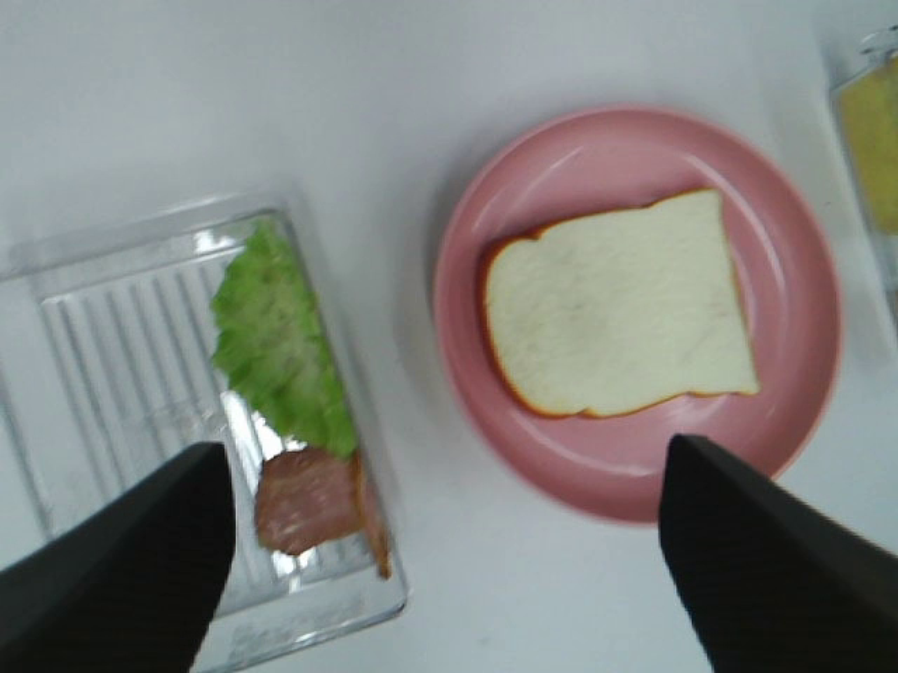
(1) Is there more horizontal room between the pink plate @ (609, 157) and the left edge of the photo than between it and the right edge?
Solution: Yes.
(2) Nudging the lettuce leaf sideways with fingers on its right side in the camera's view: away from the gripper or toward the gripper?
Solution: Away from the gripper.
